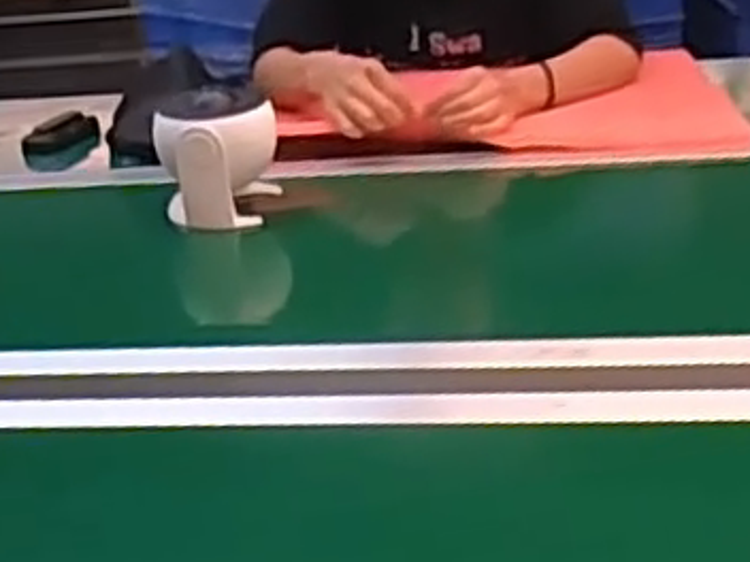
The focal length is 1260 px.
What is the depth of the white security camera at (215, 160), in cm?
123.3
